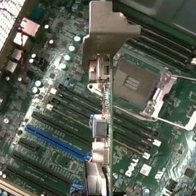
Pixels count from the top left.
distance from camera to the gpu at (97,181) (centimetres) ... 14.3
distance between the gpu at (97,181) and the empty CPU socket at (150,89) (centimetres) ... 22.6
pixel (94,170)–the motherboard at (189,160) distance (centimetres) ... 23.1
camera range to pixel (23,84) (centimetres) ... 35.3
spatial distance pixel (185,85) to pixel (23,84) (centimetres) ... 21.9
